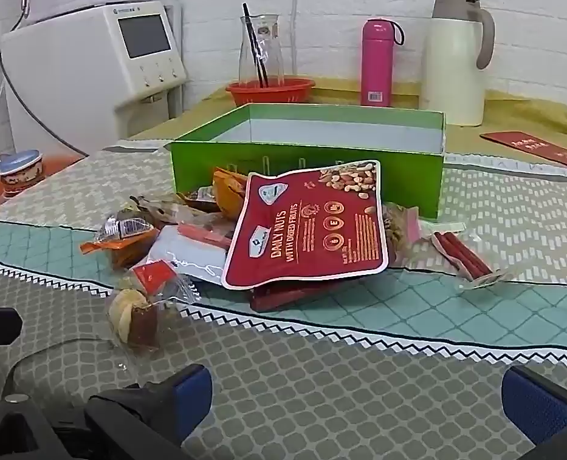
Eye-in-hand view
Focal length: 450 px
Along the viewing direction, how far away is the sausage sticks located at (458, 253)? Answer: Close to 0.343 metres.
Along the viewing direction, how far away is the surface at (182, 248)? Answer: Close to 0.342 metres.
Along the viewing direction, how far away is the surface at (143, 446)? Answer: Close to 0.071 metres.
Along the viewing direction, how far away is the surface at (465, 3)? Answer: Close to 0.714 metres.
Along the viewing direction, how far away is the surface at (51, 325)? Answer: Close to 0.299 metres.
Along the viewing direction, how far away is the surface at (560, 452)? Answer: Close to 0.057 metres.
